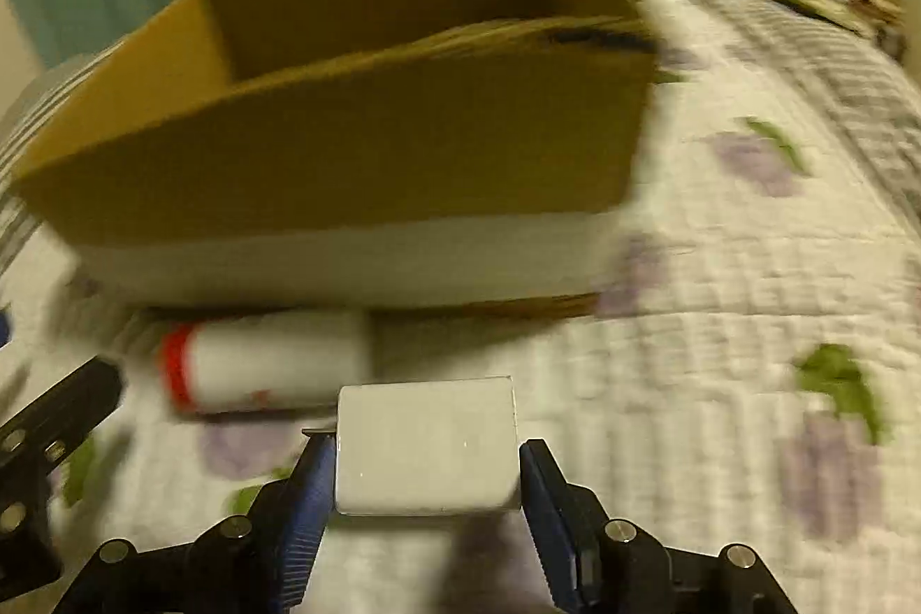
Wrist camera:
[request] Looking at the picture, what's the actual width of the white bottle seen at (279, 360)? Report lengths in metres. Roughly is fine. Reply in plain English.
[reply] The white bottle seen at (279, 360) measures 0.03 m across.
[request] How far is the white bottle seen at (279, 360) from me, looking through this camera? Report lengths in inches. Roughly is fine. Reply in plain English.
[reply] The estimated depth of the white bottle seen at (279, 360) from the camera is 5 in.
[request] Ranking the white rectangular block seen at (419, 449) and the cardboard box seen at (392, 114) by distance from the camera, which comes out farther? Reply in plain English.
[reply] Comparing the white rectangular block seen at (419, 449) with the cardboard box seen at (392, 114), the object at greater depth is the white rectangular block.
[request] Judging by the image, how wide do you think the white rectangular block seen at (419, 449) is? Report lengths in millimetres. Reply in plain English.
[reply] A grasp on the white rectangular block seen at (419, 449) requires a jaw opening of about 48 mm.
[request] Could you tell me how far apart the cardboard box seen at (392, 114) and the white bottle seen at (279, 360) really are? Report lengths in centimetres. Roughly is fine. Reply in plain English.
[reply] Between the cardboard box seen at (392, 114) and the white bottle seen at (279, 360), the distance is 9 cm.
